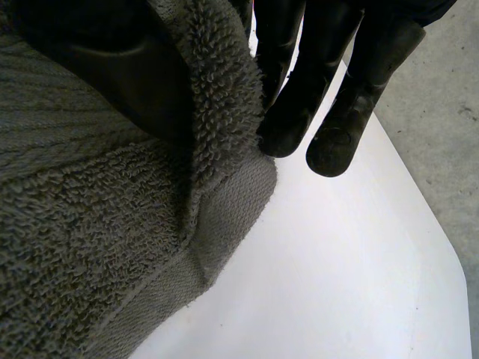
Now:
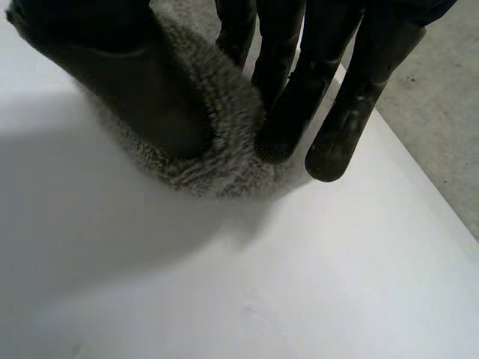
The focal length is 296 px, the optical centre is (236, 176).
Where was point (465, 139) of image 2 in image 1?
[425, 82]
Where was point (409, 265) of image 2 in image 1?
[287, 220]
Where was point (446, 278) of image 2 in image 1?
[351, 237]
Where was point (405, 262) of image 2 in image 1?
[281, 216]
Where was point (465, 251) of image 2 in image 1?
[400, 208]
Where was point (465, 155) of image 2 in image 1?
[423, 102]
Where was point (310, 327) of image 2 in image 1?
out of view
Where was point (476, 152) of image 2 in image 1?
[435, 97]
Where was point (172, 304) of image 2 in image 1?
out of view
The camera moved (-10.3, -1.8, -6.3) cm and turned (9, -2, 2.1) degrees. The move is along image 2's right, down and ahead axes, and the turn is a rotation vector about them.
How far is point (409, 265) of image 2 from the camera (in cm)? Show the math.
In image 1: (287, 220)
Lens distortion: small
With the camera's turn undone = (287, 220) rotated by (-9, 2, -2.1) degrees = (302, 267)
Shift in x = 302 - 409 = -107 px
Pixels from centre = 302 - 236 = 66 px
Depth = (focal length * move right - pixels from centre * move ahead) / shift = (296 * (-10.3) - 66 * (-6.3)) / (-107) = (-3048.8 - (-415.8)) / (-107) = -2633 / (-107) = 24.6 cm
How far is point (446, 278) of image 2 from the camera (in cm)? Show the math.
In image 1: (351, 237)
Lens distortion: small
With the camera's turn undone = (351, 237) rotated by (-9, 2, -2.1) degrees = (372, 284)
Shift in x = 372 - 446 = -74 px
Pixels from centre = 372 - 236 = 136 px
Depth = (focal length * move right - pixels from centre * move ahead) / shift = (296 * (-10.3) - 136 * (-6.3)) / (-74) = (-3048.8 - (-856.8)) / (-74) = -2192 / (-74) = 29.6 cm
